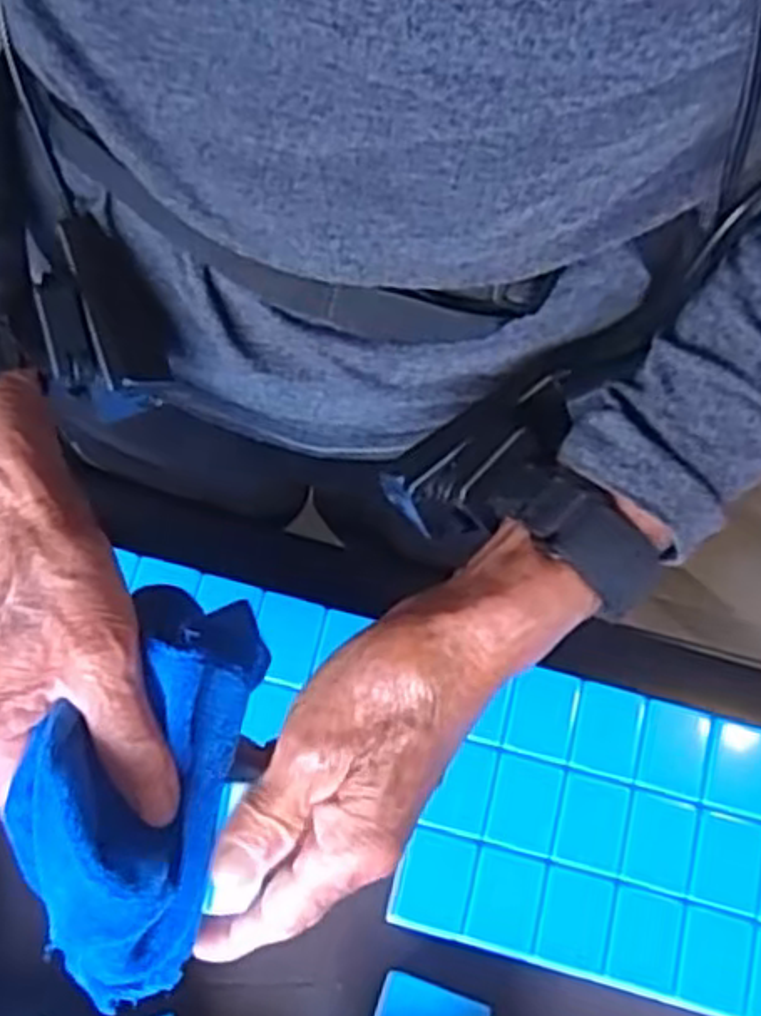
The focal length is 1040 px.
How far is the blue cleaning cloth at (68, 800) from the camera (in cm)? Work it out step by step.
Edges: (182, 590), (78, 989)
Actual size: about 15.1 cm
Size in the image = sqrt((182 - 78)^2 + (989 - 590)^2) = 412 px
Depth = focal length * actual size / size in the image = 1040 * 15.1 / 412 = 38.1 cm
